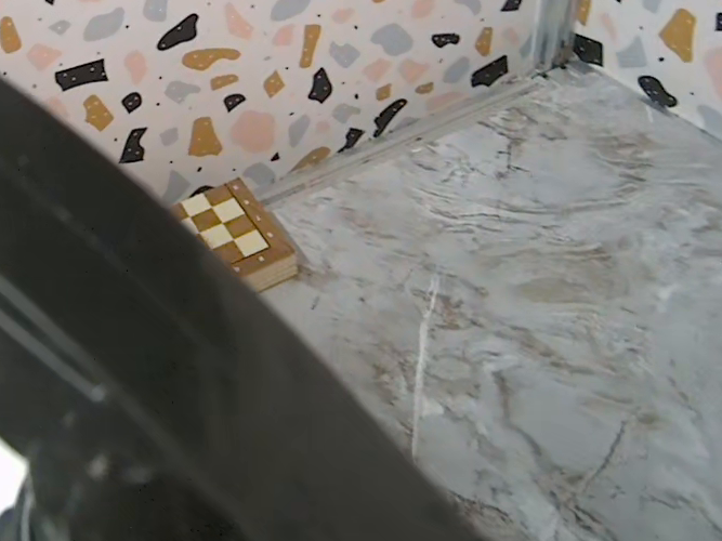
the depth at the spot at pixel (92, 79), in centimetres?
67.3cm
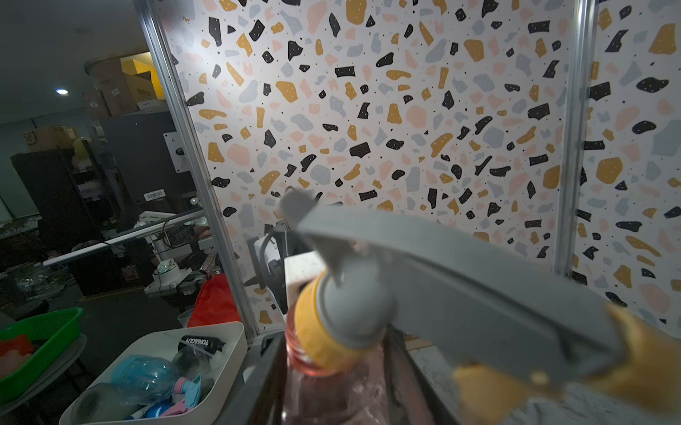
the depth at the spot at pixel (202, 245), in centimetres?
77.1cm
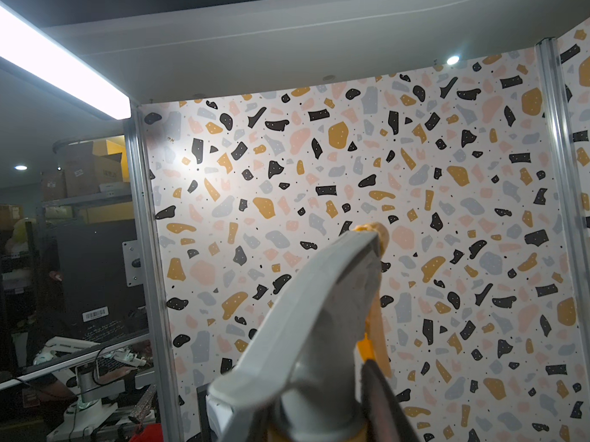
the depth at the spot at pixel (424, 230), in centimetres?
70.0cm
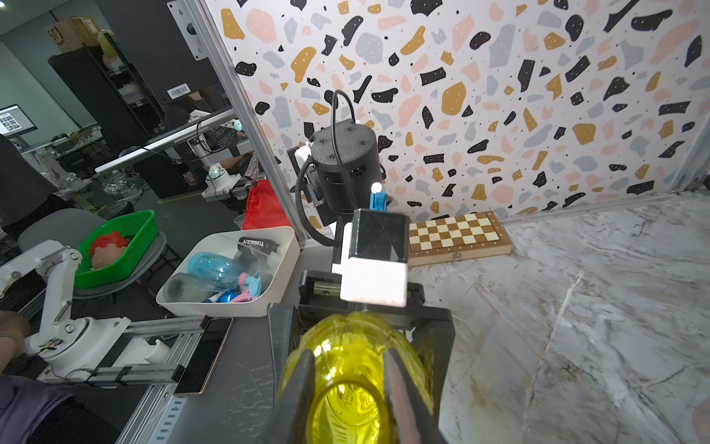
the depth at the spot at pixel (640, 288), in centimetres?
45.7cm
